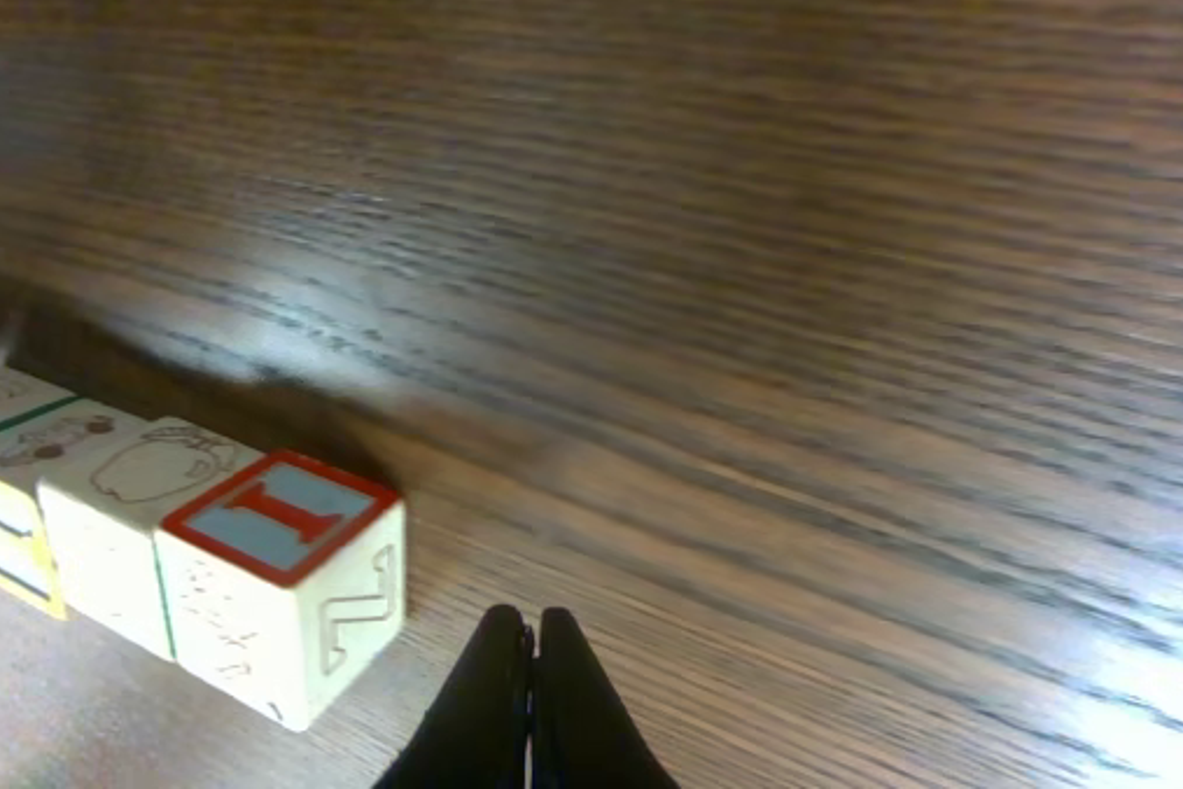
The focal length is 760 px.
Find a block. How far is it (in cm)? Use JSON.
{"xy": [281, 547], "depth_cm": 12.1}
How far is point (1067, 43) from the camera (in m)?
0.07
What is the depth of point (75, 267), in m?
0.16
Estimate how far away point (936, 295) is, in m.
0.09
